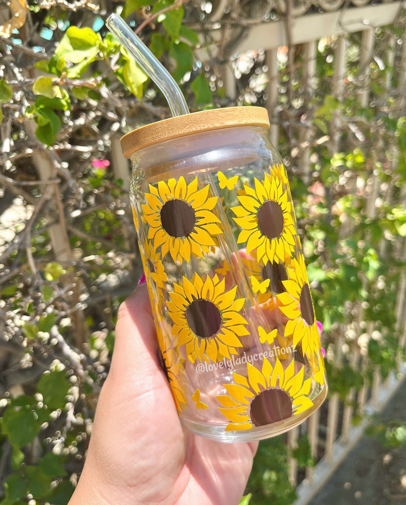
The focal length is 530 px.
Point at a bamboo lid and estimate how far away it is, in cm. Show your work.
Pixel: (192, 125)
Edge pixels: (120, 141), (266, 110)
Span in the image = √((266 − 120)² + (141 − 110)²) = 149 px
Real span ≈ 6.5 cm
Distance from the camera = focal length × real span ÷ span in the image = 530 × 6.5 ÷ 149 = 23.1 cm
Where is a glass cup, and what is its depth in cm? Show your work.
Pixel: (224, 273)
Edge pixels: (191, 115), (260, 438)
Span in the image = √((260 − 191)² + (438 − 115)²) = 330 px
Real span ≈ 15.4 cm
Distance from the camera = focal length × real span ÷ span in the image = 530 × 15.4 ÷ 330 = 24.7 cm
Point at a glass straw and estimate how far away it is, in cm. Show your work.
Pixel: (148, 63)
Edge pixels: (110, 15), (187, 113)
Span in the image = √((187 − 110)² + (113 − 15)²) = 125 px
Real span ≈ 5.6 cm
Distance from the camera = focal length × real span ÷ span in the image = 530 × 5.6 ÷ 125 = 23.7 cm
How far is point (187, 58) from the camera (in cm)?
29.6
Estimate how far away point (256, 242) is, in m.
0.244
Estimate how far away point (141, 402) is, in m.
0.285
